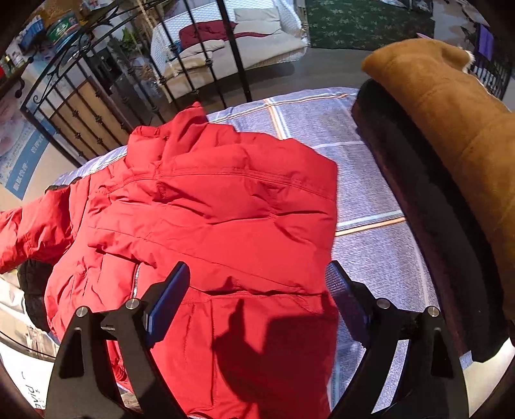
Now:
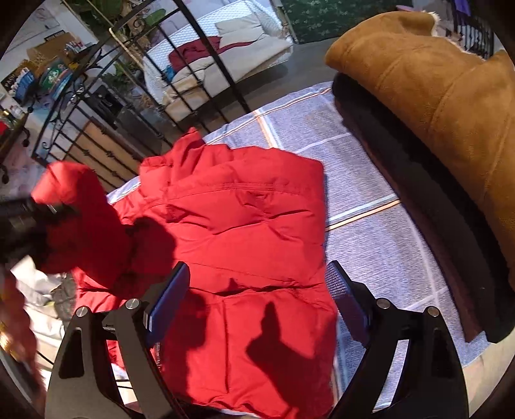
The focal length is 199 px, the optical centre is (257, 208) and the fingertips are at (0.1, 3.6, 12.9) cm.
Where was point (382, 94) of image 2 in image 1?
[420, 112]
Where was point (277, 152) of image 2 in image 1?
[297, 144]
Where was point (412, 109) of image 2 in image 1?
[447, 134]
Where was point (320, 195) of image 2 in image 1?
[334, 198]
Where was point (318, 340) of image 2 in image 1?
[318, 351]
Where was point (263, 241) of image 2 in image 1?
[269, 239]
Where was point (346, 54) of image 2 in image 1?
[390, 65]
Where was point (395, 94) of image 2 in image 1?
[434, 116]
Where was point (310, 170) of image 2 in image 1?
[330, 170]
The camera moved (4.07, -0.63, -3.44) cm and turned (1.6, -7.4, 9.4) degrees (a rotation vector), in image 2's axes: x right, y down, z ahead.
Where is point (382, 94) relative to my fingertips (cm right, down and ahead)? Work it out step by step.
In image 1: (420, 112)
Lens distortion: too large to triangulate
Depth ≈ 16.5 cm
Right of the camera ≈ 14.5 cm
Down from the camera ≈ -13.2 cm
Offset = (right, down, depth) - fingertips = (14.5, -13.2, 16.5) - (0.1, 3.6, 12.9) = (14.4, -16.8, 3.6) cm
Between the fingers? no
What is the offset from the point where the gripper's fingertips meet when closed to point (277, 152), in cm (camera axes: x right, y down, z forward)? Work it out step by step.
In image 1: (297, 144)
Lens distortion: small
Corrected for the turn = (297, 144) rotated by (-1.6, 7.4, -9.4) degrees = (313, 140)
Parallax in x = 313 - 277 = 36 px
Pixels from centre = 313 - 257 = 56 px
Depth = (focal length × move right - pixels from centre × move ahead) / parallax = (199 × 4.07 - 56 × (-3.44)) / 36 = (809.93 - (-192.64)) / 36 = 1002.57 / 36 = 27.8 cm
Right of the camera ≈ 3.0 cm
Down from the camera ≈ -8.1 cm
Offset = (right, down, depth) - fingertips = (3.0, -8.1, 27.8) - (0.1, 3.6, 12.9) = (2.9, -11.7, 14.9) cm
Between the fingers? no
